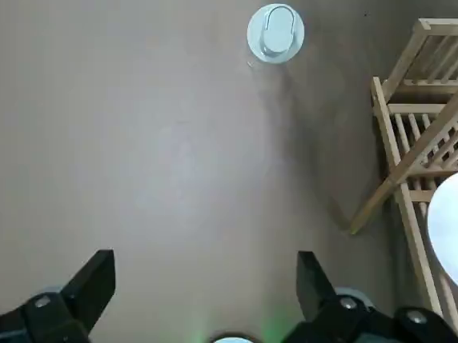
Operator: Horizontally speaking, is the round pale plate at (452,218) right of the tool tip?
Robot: Yes
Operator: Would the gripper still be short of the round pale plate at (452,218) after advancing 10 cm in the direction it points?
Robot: Yes
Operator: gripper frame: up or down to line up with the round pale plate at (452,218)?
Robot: Down
